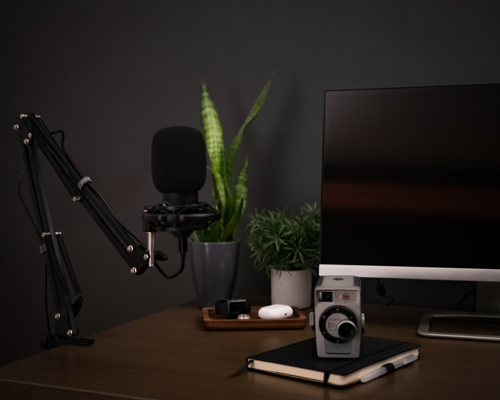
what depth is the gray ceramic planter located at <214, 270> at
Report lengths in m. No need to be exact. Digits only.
1.8
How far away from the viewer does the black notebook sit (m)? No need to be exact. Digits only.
1.3
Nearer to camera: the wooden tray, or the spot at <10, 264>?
wooden tray
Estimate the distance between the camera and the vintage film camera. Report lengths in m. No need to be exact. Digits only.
1.3
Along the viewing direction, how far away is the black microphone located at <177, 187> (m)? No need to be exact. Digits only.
1.3
